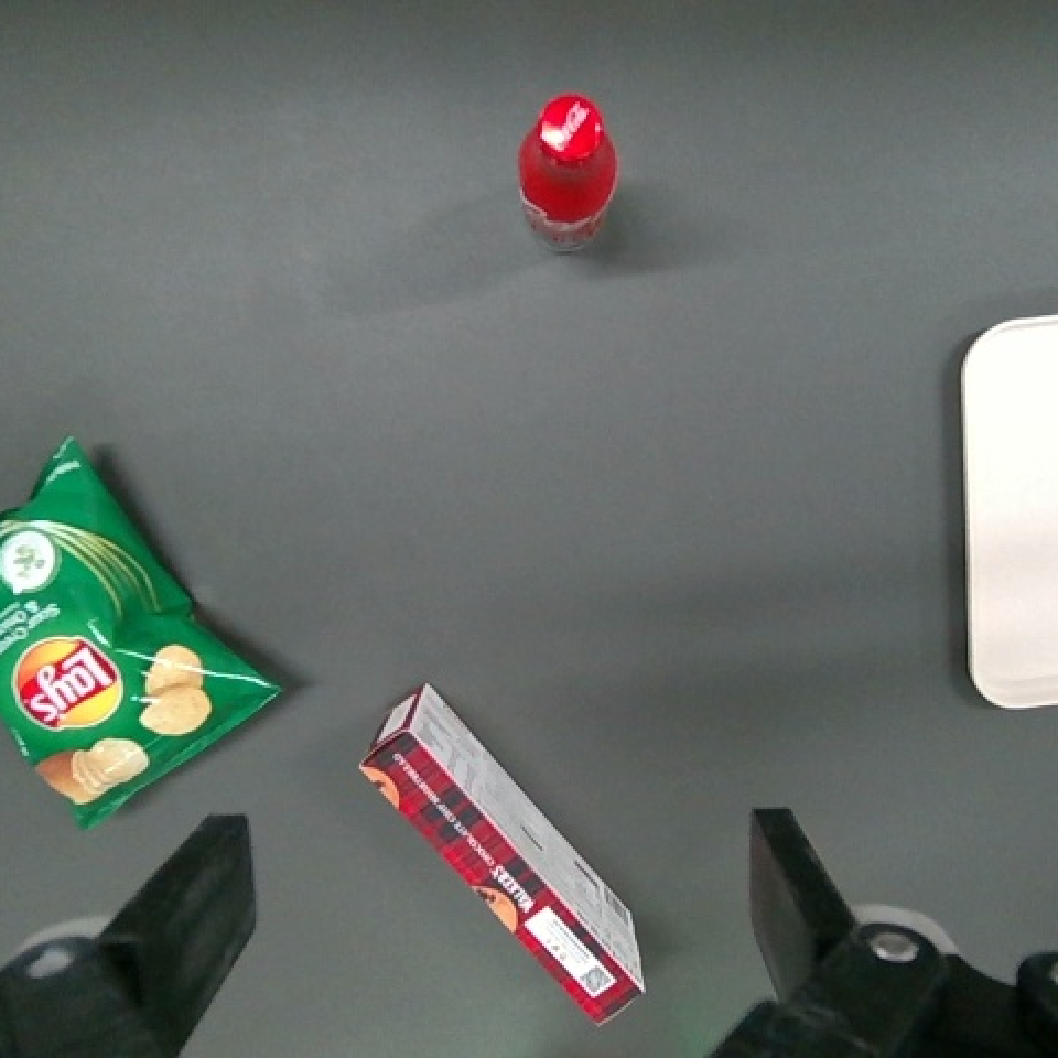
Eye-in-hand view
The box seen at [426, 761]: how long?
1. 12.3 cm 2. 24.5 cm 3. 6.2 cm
2
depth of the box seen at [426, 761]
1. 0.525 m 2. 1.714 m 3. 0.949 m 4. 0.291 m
1
